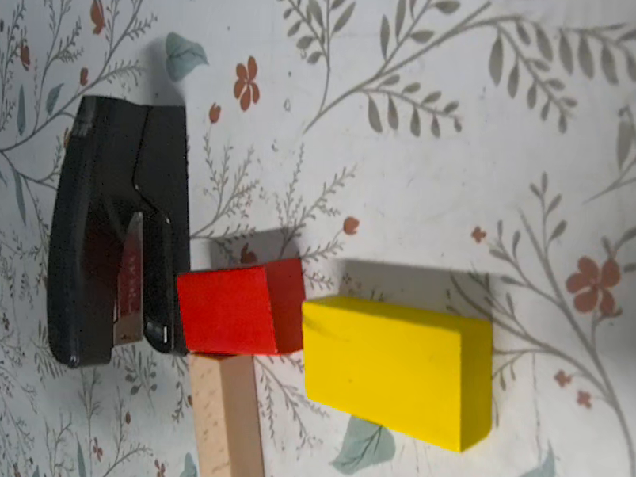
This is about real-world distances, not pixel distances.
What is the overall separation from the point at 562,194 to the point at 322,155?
0.085 m

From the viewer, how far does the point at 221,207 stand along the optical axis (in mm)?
228

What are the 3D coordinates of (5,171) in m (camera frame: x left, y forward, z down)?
(0.208, 0.436, -0.040)

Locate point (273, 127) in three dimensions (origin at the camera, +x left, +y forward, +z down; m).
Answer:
(0.013, 0.198, -0.035)

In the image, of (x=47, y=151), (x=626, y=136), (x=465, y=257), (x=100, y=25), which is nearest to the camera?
(x=626, y=136)

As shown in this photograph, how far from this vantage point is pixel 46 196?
0.376 metres

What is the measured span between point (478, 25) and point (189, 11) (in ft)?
0.450

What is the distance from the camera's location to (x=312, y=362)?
0.166 meters

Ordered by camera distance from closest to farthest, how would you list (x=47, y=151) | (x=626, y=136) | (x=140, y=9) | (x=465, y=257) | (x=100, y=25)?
(x=626, y=136) < (x=465, y=257) < (x=140, y=9) < (x=100, y=25) < (x=47, y=151)

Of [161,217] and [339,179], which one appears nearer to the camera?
[339,179]

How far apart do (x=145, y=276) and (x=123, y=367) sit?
0.091 m

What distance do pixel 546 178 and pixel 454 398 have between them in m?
0.054

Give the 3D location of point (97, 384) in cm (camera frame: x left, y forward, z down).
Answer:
(12.5, 34.9, 8.2)

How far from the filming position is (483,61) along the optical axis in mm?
131

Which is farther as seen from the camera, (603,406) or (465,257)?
(465,257)

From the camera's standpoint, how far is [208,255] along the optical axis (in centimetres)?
23.9

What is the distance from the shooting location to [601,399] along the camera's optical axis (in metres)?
0.111

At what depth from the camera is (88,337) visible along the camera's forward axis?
231 mm

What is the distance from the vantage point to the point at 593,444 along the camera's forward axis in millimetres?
113

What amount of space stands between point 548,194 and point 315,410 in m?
0.114

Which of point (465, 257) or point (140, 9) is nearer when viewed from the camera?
point (465, 257)

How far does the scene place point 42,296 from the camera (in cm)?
40.4
